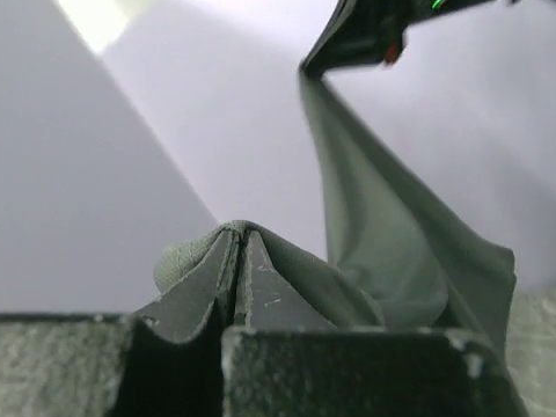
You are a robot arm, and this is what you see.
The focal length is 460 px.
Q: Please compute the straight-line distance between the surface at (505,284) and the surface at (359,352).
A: 46.1 centimeters
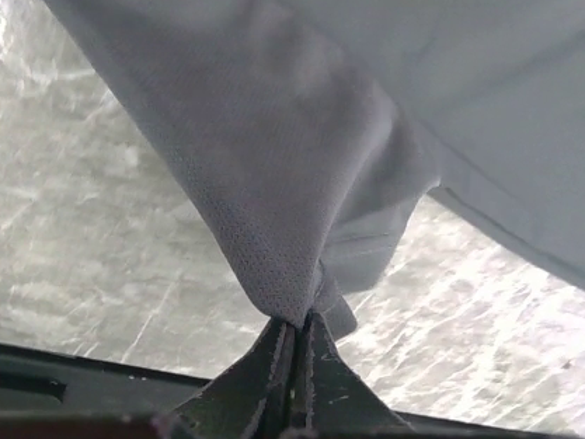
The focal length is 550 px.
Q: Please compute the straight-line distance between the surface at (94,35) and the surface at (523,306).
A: 29.3 centimeters
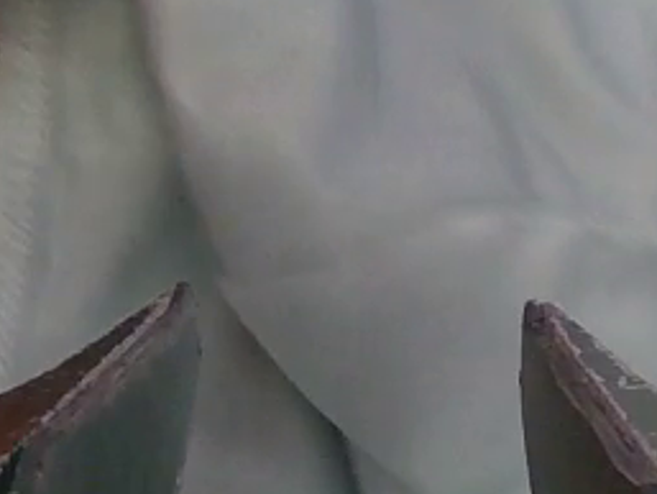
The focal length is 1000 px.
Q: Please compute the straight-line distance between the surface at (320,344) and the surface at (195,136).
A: 5.4 centimeters
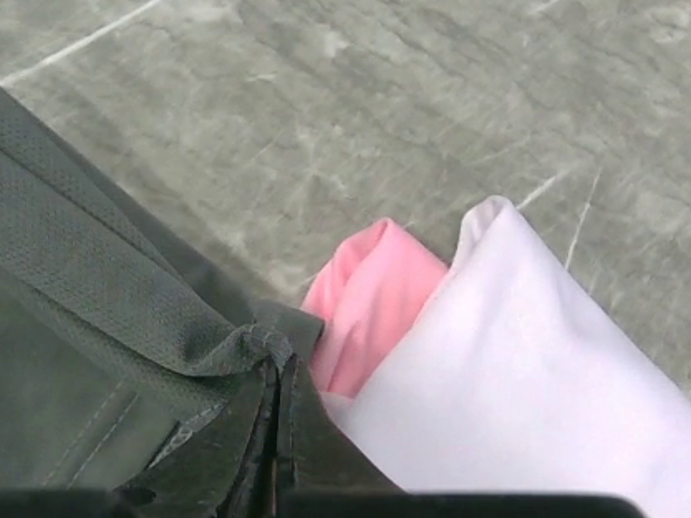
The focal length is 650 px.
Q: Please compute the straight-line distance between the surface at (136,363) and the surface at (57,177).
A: 5.0 centimeters
